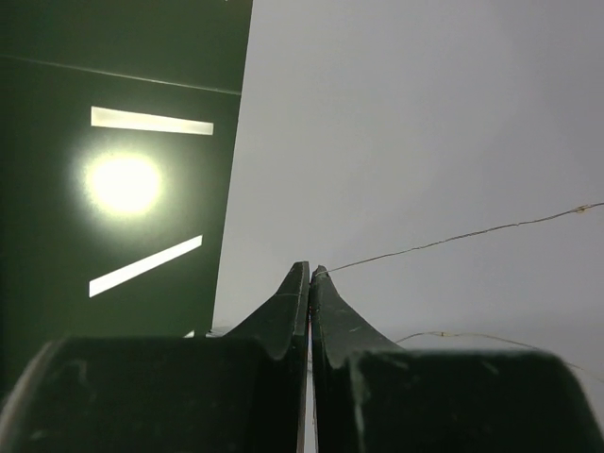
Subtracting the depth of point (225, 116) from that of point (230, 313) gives -6.5 ft.
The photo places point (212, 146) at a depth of 9.1 ft.
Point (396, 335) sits 2.6 ft from the camera.
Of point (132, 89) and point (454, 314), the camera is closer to point (454, 314).
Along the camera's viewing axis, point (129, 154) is 6.6 ft out.
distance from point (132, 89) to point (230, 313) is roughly 5.3 ft
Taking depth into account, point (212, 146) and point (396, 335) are 7.7 ft apart.
